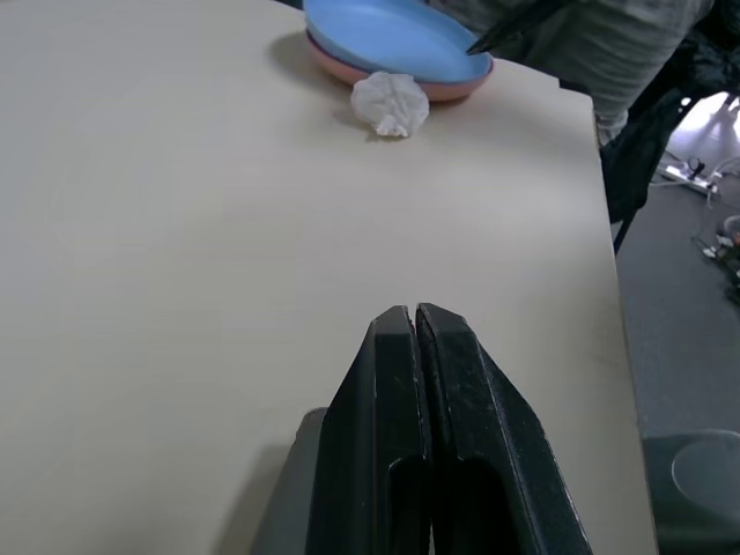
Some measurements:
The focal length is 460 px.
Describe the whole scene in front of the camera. A dark gripper with its jaws closed reaches over a pale, mostly bare tabletop. At the far end, a blue dish is stacked on a pinkish one, with a crumpled white wad beside them. Beyond the right edge of the table there is a grey floor with some cables on it, and grey fabric shows near the top.
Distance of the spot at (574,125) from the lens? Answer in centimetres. ~43.9 cm
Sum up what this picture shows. It shows a closed black gripper above a light-coloured table with two stacked dishes and a crumpled white wad at the far end.
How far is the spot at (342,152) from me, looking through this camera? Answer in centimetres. ~33.1 cm
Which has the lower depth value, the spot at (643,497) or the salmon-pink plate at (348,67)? The spot at (643,497)
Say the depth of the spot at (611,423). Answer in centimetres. ~20.2 cm
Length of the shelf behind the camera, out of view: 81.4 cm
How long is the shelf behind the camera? 81.4 cm
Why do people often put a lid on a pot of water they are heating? A lid keeps the heat in, so the water boils sooner.
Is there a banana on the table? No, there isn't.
